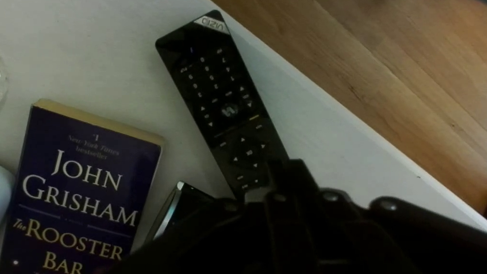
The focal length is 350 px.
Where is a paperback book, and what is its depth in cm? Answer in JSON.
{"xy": [78, 194], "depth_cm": 28.6}
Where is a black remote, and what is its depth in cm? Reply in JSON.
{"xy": [224, 104], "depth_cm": 27.3}
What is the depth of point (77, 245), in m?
0.298
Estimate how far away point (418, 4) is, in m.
0.895
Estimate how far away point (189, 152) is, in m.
0.311
